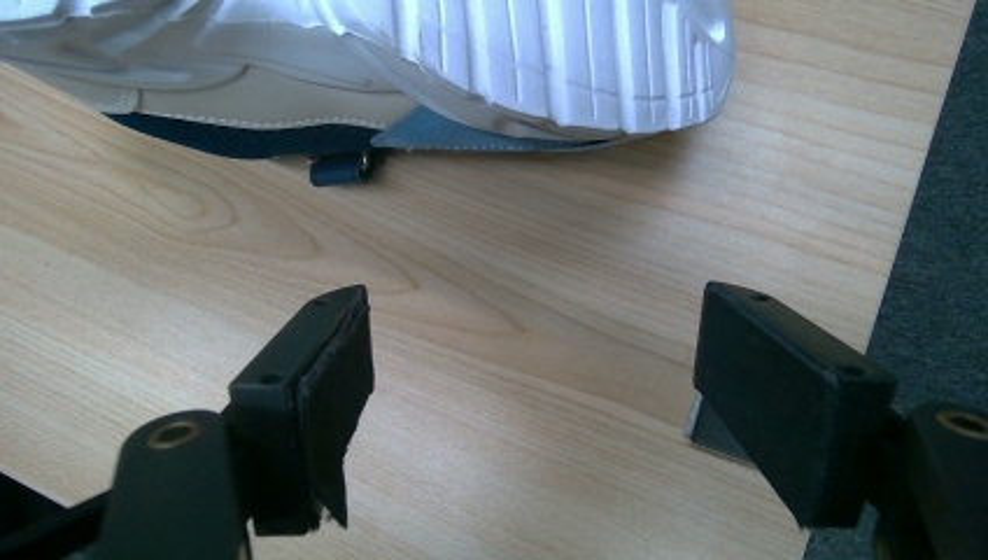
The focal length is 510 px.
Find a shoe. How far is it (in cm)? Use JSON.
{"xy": [415, 75], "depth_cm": 11.0}
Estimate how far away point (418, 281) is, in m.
0.178
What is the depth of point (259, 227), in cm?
18.9
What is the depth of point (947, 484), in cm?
5.4
